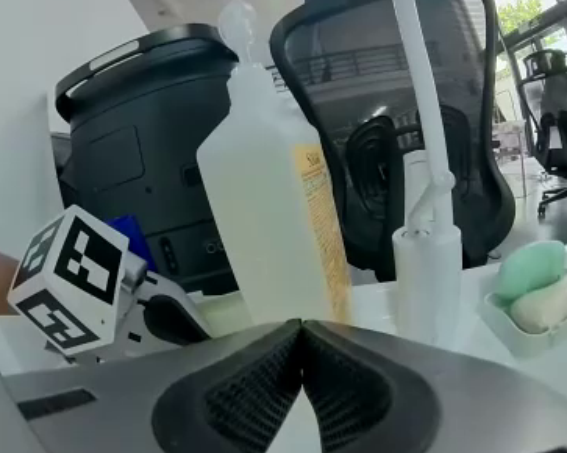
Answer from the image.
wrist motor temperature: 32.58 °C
I want to know how far the spot at pixel (331, 58) is from the camera. I need it in centimetres. Digits only. Answer: 43.3
Which one's nearer, the spot at pixel (141, 275) or the point at (266, 208)? Answer: point at (266, 208)
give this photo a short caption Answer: gripper facing a cluttered white table
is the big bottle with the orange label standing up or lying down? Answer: it's standing upright.
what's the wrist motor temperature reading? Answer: 32.58 °C
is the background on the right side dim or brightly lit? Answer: brightly lit
